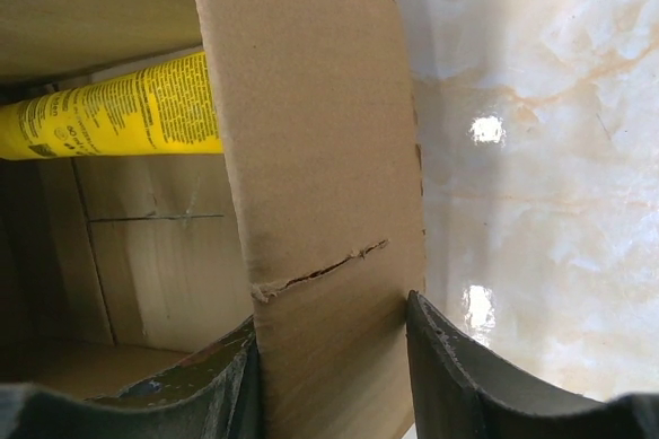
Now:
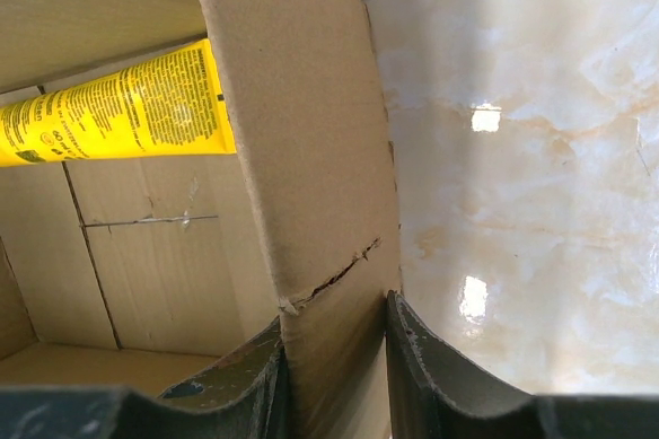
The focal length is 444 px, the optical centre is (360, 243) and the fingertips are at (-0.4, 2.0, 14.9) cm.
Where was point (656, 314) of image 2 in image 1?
[622, 279]
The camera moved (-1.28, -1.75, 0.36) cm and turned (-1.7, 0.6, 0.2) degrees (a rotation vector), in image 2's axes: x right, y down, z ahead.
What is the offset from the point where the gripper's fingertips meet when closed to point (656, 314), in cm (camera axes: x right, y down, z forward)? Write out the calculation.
Same point in image 1: (622, 279)
Lens distortion: small
With the camera's turn undone = (622, 279) rotated by (1.7, -0.6, -0.2) degrees = (615, 265)
Parallax in y = 265 − 314 = -49 px
Pixels from centre = 265 − 243 = 22 px
Depth = (focal length × move down − pixels from centre × move ahead) / parallax = (444 × (-1.75) − 22 × 0.36) / (-49) = (-777 − 7.92) / (-49) = -784.92 / (-49) = 16.0 cm
Right of the camera = (x − centre x) × depth / focal length = (656 − 360) × 16.0 / 444 = 10.7 cm
Down from the camera = (y − centre y) × depth / focal length = (314 − 243) × 16.0 / 444 = 2.6 cm
From the fingertips = (right, down, depth) − fingertips = (10.7, 2.6, 16.0) − (-0.4, 2.0, 14.9) = (11.1, 0.6, 1.1) cm
Is that point where the fingertips would close? no
